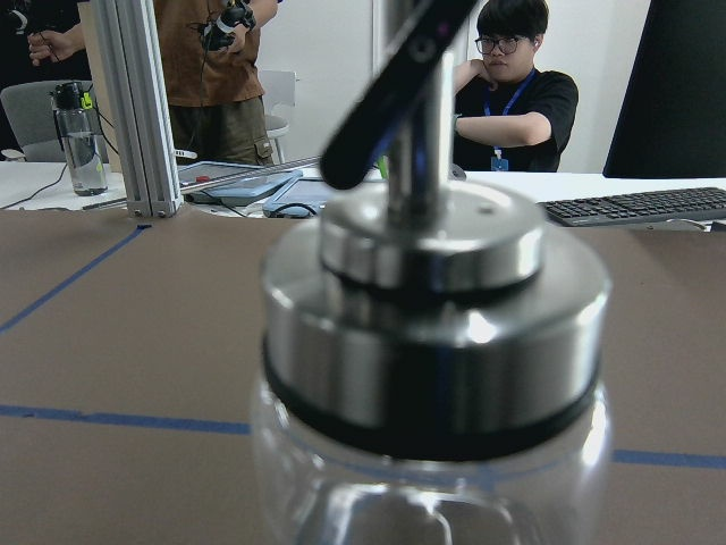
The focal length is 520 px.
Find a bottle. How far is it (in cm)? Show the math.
Position in the image: (72, 102)
Endpoints: (68, 83), (89, 194)
Size in the image = √((89 − 68)² + (194 − 83)²) = 113 px
Actual size ≈ 23.2 cm
Distance from the camera = focal length × actual size / size in the image = 520 × 23.2 / 113 = 106.8 cm
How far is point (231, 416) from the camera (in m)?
0.346
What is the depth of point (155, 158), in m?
0.657
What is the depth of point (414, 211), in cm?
22.1
